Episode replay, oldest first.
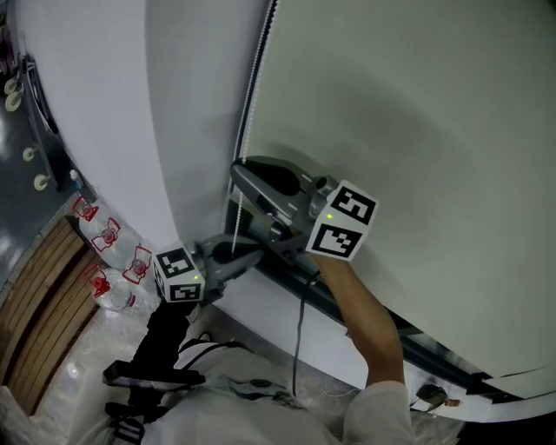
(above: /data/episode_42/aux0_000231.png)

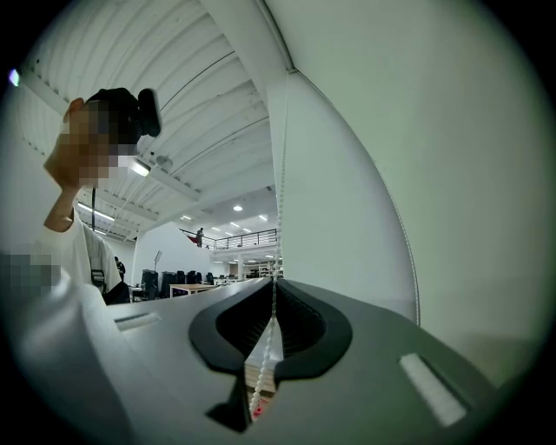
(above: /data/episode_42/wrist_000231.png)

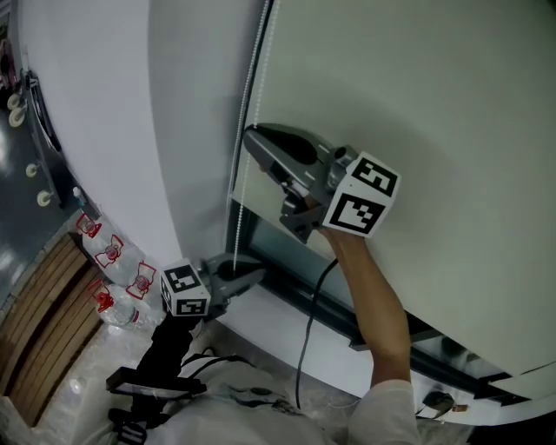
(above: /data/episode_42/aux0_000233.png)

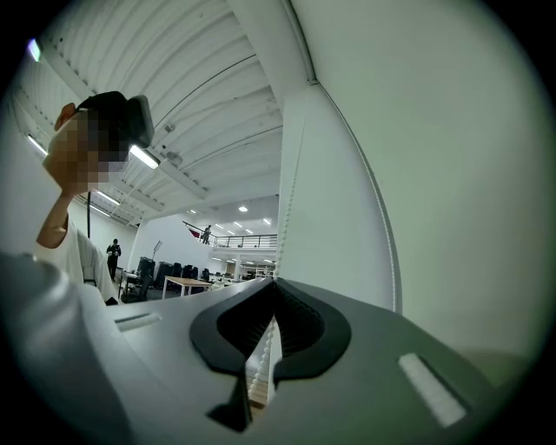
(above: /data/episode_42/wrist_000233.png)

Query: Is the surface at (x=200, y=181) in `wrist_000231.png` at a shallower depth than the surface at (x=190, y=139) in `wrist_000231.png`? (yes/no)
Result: no
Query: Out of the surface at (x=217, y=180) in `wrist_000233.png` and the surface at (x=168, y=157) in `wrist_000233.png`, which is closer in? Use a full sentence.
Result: Comparing the surface at (x=217, y=180) in `wrist_000233.png` with the surface at (x=168, y=157) in `wrist_000233.png`, the nearer to the camera is the surface at (x=168, y=157) in `wrist_000233.png`.
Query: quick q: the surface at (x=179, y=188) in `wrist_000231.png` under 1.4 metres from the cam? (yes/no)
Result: no
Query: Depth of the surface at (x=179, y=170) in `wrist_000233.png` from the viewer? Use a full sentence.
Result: The distance from the camera to the surface at (x=179, y=170) in `wrist_000233.png` comes out to 1.70 metres.
